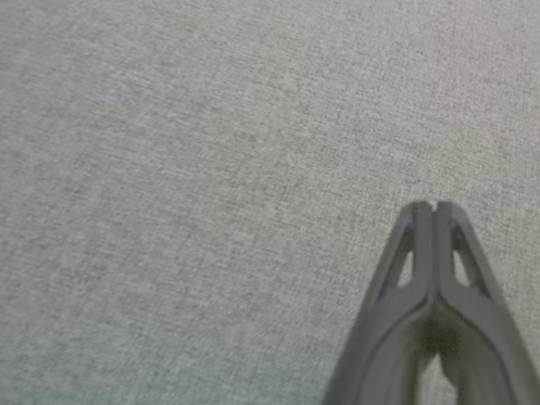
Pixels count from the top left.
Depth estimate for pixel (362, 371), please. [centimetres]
about 6.7 cm
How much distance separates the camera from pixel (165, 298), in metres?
about 0.153 m
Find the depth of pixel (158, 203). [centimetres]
about 16.8 cm
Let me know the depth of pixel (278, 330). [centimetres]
about 14.8 cm
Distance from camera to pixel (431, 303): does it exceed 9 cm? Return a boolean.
false
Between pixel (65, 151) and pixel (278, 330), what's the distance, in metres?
about 0.083 m
